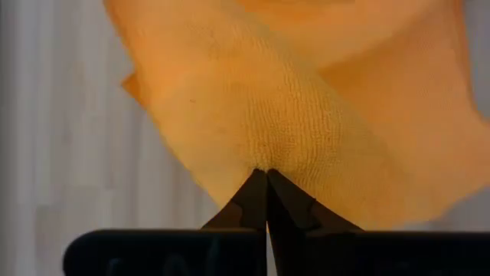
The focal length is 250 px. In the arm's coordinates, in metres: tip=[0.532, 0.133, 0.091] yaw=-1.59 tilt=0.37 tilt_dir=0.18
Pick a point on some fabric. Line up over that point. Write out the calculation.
Fabric: pixel (406, 133)
Going straight down, the gripper lands at: (268, 165)
Offset right in the picture ≈ 0.109 m
Offset up in the picture ≈ 0.025 m
Picture right, in the arm's axes = (cos(yaw), sin(yaw)) = (cos(-1.59), sin(-1.59)) = (-0.019, -1.000)
Picture up, in the arm's axes = (-sin(yaw), cos(yaw)) = (1.000, -0.019)
Move = offset right · picture right + offset up · picture up = 0.109 · (-0.019, -1.000) + 0.025 · (1.000, -0.019) = (0.023, -0.109) m
New position = tip + move = (0.532, 0.133) + (0.023, -0.109) = (0.555, 0.024) m
Length of the move = √(0.023² + (-0.109)²) = 0.111 m
Already lined up (within 0.02 m)? 0.111 ≥ 0.02, so no
